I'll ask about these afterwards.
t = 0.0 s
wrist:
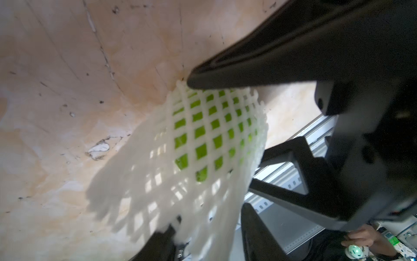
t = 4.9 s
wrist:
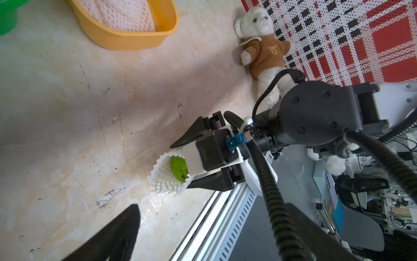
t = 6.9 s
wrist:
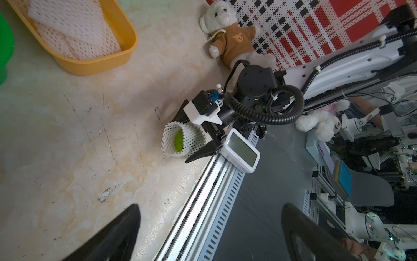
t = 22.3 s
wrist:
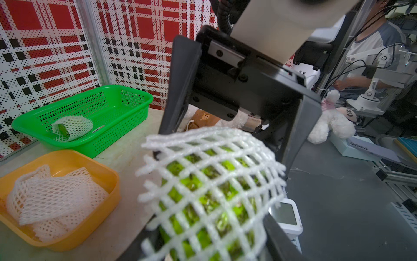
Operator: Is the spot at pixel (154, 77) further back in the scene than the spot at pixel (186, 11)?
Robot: Yes
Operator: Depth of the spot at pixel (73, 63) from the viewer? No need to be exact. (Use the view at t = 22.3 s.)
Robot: Close to 0.62 metres.
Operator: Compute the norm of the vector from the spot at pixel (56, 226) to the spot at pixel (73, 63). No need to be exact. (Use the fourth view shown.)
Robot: 0.62 metres
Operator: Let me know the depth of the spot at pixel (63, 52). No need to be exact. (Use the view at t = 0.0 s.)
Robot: Looks like 0.09 metres.
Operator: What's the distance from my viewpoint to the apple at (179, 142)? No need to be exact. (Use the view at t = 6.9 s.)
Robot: Approximately 0.33 metres.
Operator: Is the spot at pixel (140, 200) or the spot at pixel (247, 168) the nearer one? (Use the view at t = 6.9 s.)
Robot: It looks like the spot at pixel (140, 200) is nearer.
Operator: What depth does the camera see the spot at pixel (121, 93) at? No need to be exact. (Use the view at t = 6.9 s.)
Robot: About 0.34 metres.
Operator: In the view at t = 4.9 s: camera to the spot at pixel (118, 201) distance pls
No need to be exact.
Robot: About 0.23 metres.
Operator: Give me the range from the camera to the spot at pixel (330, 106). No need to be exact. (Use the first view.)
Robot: Roughly 0.10 metres from the viewpoint.
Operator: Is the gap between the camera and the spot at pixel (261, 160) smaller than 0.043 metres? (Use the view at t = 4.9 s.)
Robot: No
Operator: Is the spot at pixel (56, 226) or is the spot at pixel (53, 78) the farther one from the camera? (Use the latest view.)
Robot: I think the spot at pixel (53, 78).
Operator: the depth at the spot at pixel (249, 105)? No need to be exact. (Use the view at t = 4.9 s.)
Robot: The camera is 0.50 metres from the spot at pixel (249, 105).
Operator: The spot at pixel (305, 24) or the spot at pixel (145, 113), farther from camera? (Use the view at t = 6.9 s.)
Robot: It would be the spot at pixel (305, 24).
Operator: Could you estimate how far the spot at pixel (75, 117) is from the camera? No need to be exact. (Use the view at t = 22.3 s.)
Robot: Roughly 0.51 metres from the viewpoint.
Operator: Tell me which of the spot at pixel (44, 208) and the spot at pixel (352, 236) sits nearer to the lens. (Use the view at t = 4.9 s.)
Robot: The spot at pixel (44, 208) is closest.
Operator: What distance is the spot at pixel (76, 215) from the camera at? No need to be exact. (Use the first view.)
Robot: Somewhere near 0.16 metres.
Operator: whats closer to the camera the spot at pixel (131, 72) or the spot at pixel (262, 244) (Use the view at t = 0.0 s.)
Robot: The spot at pixel (262, 244) is closest.
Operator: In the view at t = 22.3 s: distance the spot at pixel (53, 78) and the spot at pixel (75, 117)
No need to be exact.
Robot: Just about 0.21 metres.
